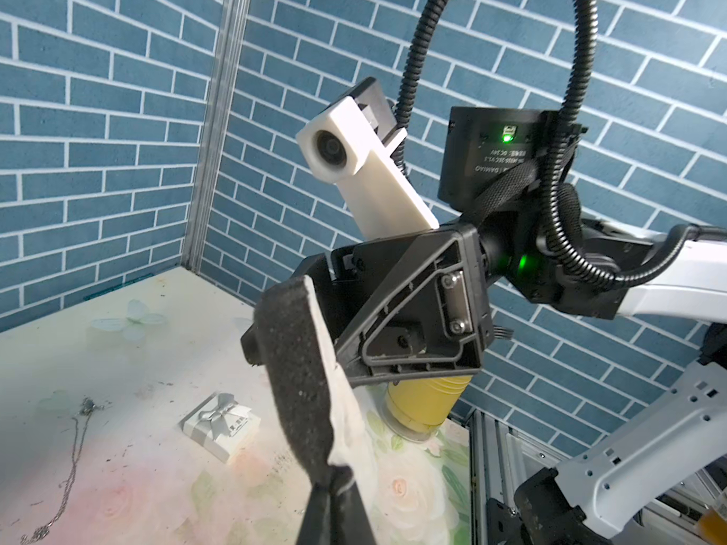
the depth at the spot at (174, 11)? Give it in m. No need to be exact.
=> roughly 0.56 m
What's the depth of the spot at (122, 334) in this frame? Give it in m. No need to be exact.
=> roughly 0.54 m
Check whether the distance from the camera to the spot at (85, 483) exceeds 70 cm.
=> no
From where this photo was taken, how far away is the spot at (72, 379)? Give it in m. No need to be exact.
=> roughly 0.45 m
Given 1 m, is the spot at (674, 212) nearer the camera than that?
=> yes
